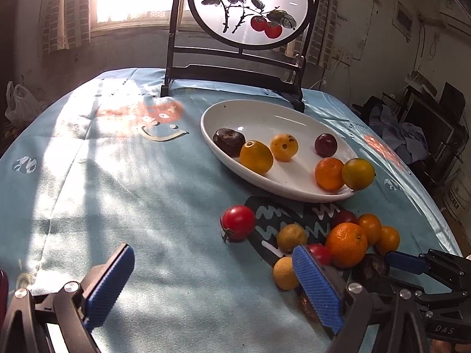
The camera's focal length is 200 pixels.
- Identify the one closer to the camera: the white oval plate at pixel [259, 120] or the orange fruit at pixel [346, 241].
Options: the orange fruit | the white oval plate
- the orange fruit
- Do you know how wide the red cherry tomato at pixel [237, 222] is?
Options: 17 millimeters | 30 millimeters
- 30 millimeters
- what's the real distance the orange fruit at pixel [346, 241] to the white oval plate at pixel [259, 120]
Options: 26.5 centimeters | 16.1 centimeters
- 26.5 centimeters
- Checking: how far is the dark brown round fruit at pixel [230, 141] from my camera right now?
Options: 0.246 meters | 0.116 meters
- 0.246 meters
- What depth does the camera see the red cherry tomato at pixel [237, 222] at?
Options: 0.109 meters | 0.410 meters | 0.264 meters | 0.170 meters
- 0.170 meters
